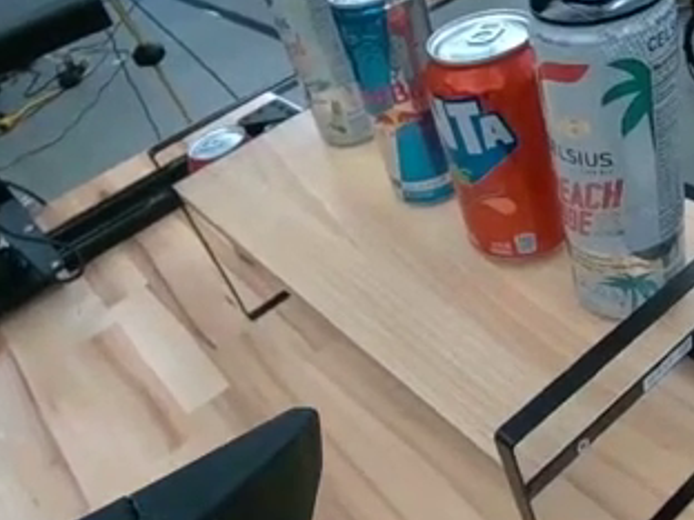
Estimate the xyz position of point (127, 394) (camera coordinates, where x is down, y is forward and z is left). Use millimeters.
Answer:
(117, 658, 184)

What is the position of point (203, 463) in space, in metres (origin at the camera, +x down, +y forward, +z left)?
(0.024, 0.087, 0.016)

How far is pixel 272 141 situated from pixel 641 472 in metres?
0.379

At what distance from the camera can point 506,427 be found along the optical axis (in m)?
0.277

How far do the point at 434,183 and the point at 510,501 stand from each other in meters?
0.210

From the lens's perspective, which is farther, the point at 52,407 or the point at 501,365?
the point at 52,407

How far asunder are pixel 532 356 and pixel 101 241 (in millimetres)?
626

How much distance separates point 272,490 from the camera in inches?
3.45

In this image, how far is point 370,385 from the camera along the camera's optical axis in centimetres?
56.6

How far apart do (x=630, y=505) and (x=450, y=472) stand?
0.123m

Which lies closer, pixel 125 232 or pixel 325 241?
pixel 325 241

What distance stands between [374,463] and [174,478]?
0.444m

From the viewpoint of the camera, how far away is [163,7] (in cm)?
441.6

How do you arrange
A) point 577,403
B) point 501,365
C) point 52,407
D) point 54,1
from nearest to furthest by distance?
1. point 577,403
2. point 501,365
3. point 52,407
4. point 54,1

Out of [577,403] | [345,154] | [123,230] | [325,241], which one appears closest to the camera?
[577,403]

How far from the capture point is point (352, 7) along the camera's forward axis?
0.399 metres

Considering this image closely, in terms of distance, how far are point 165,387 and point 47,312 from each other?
219mm

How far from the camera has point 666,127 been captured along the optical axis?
0.905ft

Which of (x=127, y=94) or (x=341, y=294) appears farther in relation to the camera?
(x=127, y=94)

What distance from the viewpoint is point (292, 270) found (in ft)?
1.522

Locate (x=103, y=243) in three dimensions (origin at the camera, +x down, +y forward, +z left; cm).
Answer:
(-1.6, 85.7, 26.1)

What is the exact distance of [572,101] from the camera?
10.70 inches

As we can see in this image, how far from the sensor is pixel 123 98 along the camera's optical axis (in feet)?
11.726
